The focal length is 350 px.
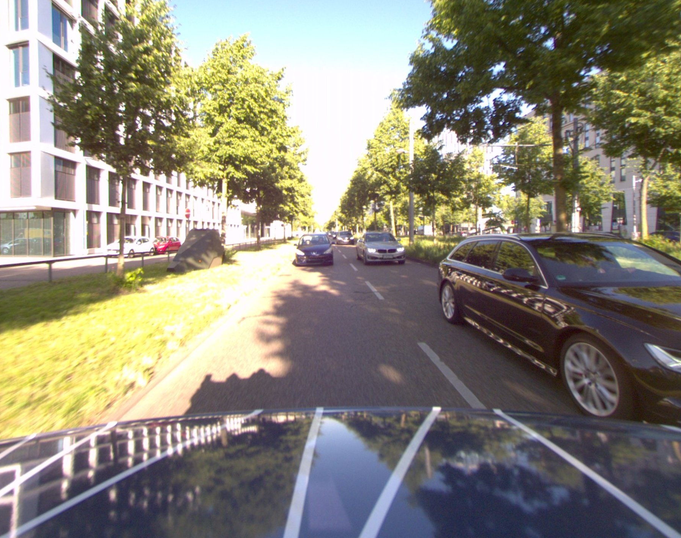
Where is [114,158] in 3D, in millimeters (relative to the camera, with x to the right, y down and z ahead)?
(-5543, -2712, 7938)

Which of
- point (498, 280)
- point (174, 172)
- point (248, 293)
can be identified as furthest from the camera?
point (174, 172)

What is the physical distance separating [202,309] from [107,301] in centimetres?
257

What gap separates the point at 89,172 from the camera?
81.0 feet

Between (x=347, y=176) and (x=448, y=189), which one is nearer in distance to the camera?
(x=448, y=189)

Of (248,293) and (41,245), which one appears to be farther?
(41,245)

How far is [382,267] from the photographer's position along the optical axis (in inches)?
604

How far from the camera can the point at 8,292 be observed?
861 centimetres

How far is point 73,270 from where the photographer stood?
15409 mm

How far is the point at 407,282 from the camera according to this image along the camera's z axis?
1104 cm

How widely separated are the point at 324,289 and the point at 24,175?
74.6 ft

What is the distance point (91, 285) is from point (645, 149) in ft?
84.4

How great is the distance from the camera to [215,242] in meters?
14.4

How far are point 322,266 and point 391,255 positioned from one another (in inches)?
132

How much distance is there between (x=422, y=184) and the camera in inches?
699

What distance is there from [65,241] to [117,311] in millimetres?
21709

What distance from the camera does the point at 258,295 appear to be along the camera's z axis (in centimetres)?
932

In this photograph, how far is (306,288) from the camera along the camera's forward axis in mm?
10276

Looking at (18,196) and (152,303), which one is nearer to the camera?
(152,303)

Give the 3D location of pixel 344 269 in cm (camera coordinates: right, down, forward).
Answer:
(12, -1, 1481)

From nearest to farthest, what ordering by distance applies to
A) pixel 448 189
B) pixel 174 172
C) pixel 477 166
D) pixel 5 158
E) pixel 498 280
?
1. pixel 498 280
2. pixel 174 172
3. pixel 448 189
4. pixel 5 158
5. pixel 477 166

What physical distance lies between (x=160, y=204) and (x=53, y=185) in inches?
586

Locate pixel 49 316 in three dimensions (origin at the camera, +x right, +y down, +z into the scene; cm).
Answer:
(-541, 88, 622)
